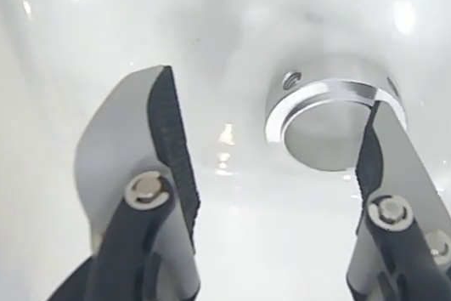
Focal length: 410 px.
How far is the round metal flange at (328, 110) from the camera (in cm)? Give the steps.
Actual span ≈ 4.4 cm
Edge pixels: (283, 145), (383, 69)
Span in the image = √((383 - 283)² + (145 - 69)²) = 126 px
Depth = focal length × actual span / span in the image = 410 × 4.4 / 126 = 14.3 cm
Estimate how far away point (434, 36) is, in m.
0.129
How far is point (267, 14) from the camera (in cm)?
12.7
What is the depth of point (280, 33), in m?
0.131
